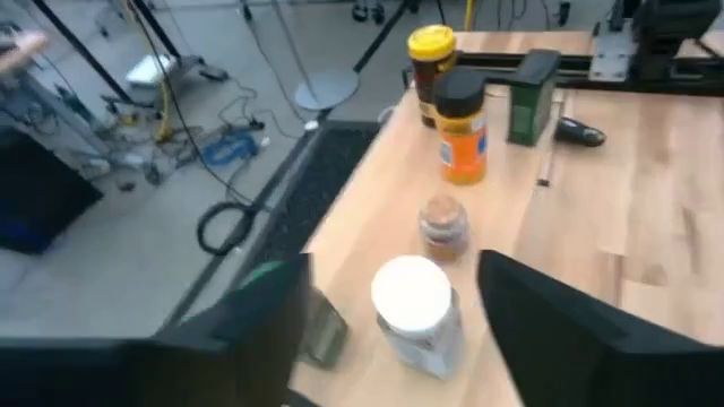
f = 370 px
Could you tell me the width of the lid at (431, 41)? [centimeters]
5.0 centimeters.
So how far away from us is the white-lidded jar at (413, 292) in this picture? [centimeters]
21.7 centimeters.
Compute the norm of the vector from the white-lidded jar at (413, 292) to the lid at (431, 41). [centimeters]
28.2 centimeters.
